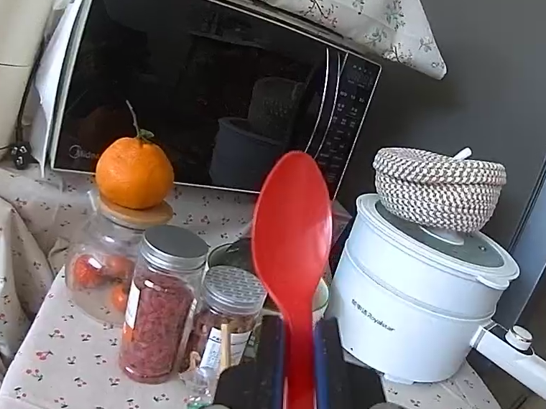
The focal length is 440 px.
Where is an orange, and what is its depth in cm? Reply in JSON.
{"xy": [131, 174], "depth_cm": 41.0}
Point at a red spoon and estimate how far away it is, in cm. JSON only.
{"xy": [291, 213], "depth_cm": 15.5}
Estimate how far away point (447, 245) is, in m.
0.520
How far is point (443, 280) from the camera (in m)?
0.464
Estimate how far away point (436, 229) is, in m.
0.534
